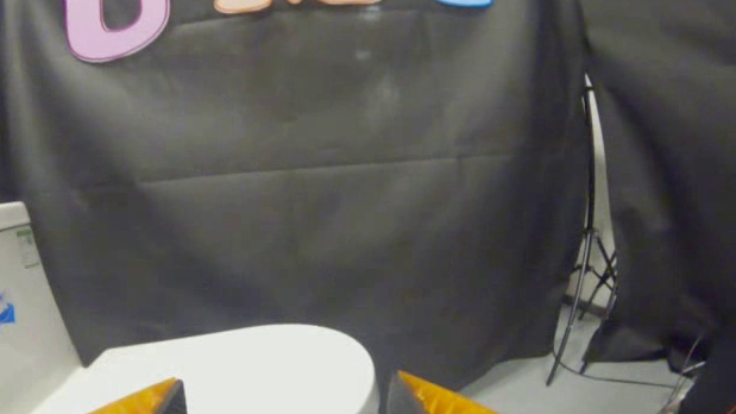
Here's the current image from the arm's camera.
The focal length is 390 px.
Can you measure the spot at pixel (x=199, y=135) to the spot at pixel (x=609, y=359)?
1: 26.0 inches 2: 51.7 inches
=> 2: 51.7 inches
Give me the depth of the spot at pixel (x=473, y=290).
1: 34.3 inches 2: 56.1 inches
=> 1: 34.3 inches
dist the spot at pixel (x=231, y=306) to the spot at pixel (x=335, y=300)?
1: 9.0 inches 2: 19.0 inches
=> 1: 9.0 inches
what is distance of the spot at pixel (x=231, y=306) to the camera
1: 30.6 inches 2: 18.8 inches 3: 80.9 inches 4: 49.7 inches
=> 1: 30.6 inches
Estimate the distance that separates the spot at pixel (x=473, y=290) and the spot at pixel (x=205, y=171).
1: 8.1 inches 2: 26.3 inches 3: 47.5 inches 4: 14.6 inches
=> 2: 26.3 inches
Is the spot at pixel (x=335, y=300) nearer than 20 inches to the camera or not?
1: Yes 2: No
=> 2: No
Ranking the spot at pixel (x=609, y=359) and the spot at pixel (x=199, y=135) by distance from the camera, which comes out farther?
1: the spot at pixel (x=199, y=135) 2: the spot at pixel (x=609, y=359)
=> 2: the spot at pixel (x=609, y=359)
